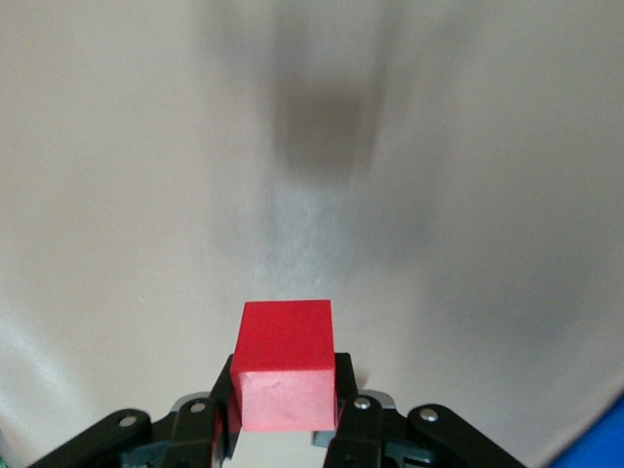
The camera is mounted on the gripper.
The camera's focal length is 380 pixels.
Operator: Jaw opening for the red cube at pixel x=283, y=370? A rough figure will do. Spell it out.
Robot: Four centimetres.
